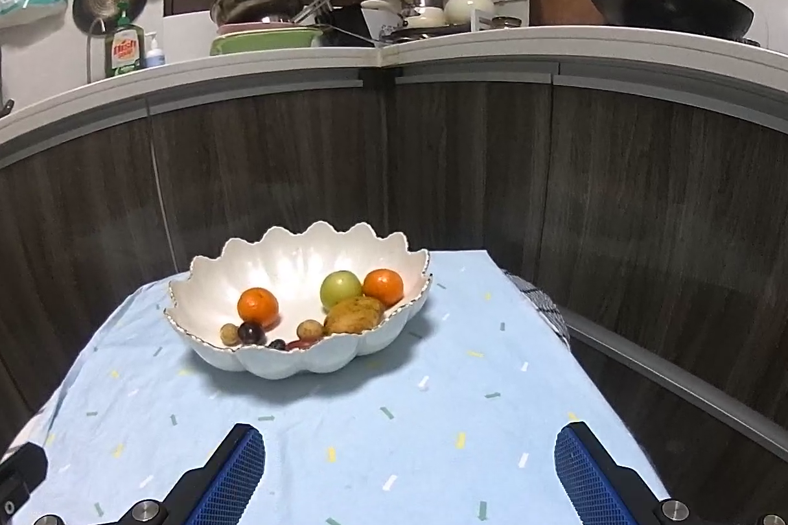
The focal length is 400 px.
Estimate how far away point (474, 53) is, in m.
0.475
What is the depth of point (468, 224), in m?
0.645
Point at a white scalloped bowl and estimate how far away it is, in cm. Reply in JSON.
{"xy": [289, 264], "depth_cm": 50.5}
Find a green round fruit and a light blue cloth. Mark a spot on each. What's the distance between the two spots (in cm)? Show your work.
Green round fruit: pixel (343, 285), depth ≈ 42.1 cm
Light blue cloth: pixel (138, 413), depth ≈ 30.2 cm
Gap across the image ≈ 22.0 cm
Depth gap = 42.1 - 30.2 = 11.9 cm
Straight-line distance = √(gap across the image² + depth gap²) = √(22.0² + 11.9²) = 25.0 cm
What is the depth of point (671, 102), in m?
0.313
